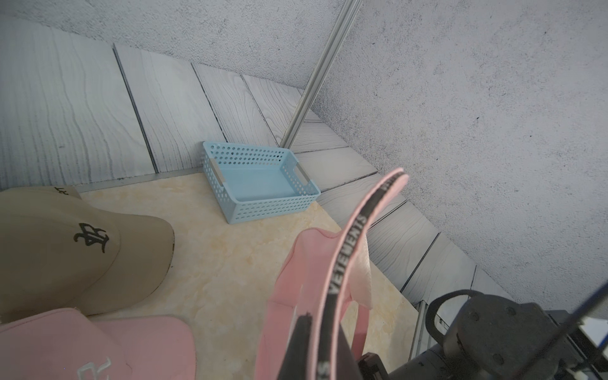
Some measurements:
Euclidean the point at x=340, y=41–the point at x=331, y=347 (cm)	73.3
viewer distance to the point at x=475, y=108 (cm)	51.8
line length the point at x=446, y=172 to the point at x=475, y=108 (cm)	15.5
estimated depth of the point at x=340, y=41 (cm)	61.6
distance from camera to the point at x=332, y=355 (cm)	6.6
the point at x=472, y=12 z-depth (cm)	47.7
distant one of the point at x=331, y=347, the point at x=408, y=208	point at x=408, y=208
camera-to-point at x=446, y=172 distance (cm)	58.5
